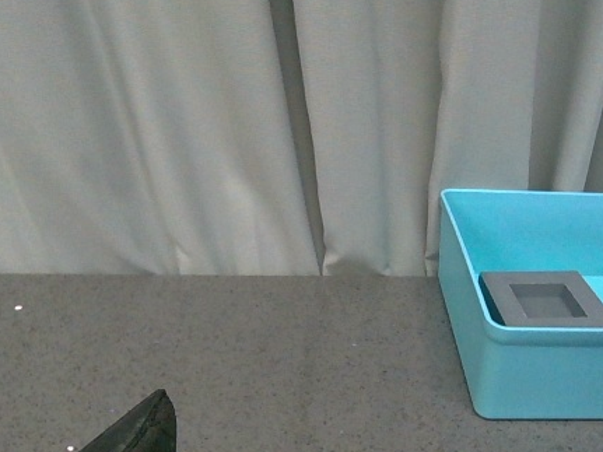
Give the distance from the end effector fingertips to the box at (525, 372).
34.2 cm.
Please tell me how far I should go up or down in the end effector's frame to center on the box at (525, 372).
Down 19.0 cm.
